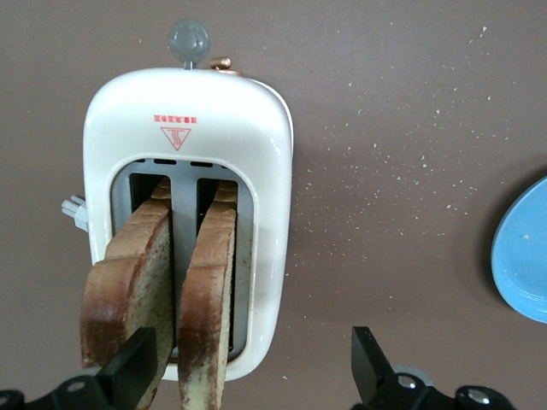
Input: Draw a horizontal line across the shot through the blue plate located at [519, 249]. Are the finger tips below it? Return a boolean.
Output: true
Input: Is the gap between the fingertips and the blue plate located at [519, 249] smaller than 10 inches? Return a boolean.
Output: false
